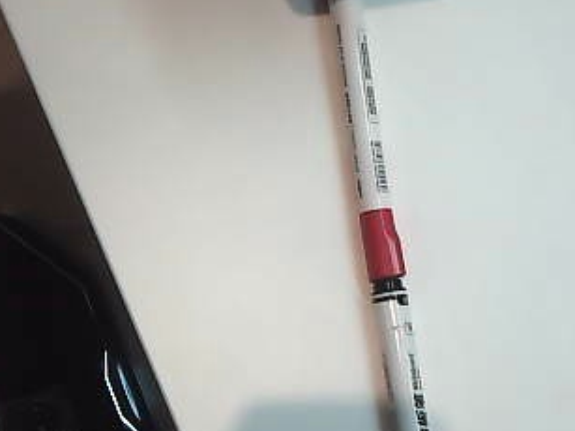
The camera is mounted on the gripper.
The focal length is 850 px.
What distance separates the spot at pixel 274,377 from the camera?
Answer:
379 mm
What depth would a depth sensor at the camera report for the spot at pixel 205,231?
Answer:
390 mm
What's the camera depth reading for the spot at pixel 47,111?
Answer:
398 mm
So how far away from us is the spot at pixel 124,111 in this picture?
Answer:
399 mm
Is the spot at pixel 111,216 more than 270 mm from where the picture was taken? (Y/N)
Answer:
Y
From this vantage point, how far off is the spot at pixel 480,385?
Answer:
384 mm
